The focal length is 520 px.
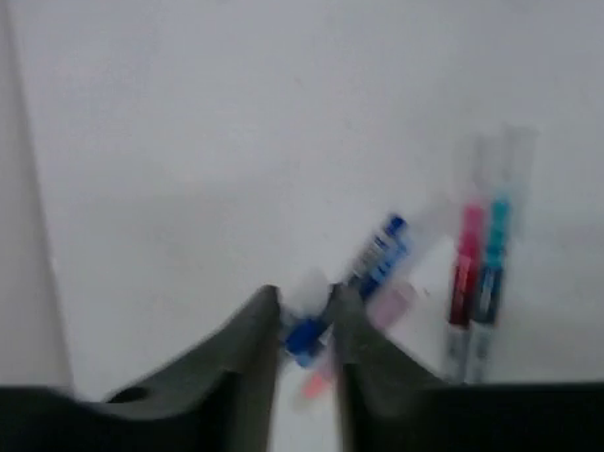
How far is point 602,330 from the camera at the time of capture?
0.595 ft

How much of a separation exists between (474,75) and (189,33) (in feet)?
0.685

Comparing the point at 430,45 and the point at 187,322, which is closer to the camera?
the point at 430,45

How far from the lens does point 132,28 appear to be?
15.62 inches

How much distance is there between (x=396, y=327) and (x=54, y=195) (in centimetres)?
45.8

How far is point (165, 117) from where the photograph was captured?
378 millimetres

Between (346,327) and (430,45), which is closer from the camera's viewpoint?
(346,327)

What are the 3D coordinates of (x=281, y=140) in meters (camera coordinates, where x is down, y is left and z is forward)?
(-0.048, 0.011, 0.291)

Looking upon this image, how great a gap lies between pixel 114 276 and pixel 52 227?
0.157 metres

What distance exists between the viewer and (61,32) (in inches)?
19.58

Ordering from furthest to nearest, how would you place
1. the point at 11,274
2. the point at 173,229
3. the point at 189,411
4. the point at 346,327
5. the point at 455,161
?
the point at 11,274, the point at 173,229, the point at 455,161, the point at 346,327, the point at 189,411

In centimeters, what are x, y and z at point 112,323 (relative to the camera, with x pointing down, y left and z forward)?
(9.4, 18.1, 50.6)

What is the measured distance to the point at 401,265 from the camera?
24.0cm

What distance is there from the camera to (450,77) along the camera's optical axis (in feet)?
0.692

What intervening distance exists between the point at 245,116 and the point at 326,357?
0.484 ft

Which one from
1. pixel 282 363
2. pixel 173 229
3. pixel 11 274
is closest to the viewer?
pixel 282 363

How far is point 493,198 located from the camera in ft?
0.670

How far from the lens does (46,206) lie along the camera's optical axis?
1.960 feet

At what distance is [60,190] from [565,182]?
513mm

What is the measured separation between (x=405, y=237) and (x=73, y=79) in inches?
15.43

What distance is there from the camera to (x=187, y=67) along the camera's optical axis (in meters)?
0.349

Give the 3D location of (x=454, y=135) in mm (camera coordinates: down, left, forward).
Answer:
(-38, -63, 213)

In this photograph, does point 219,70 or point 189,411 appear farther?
point 219,70
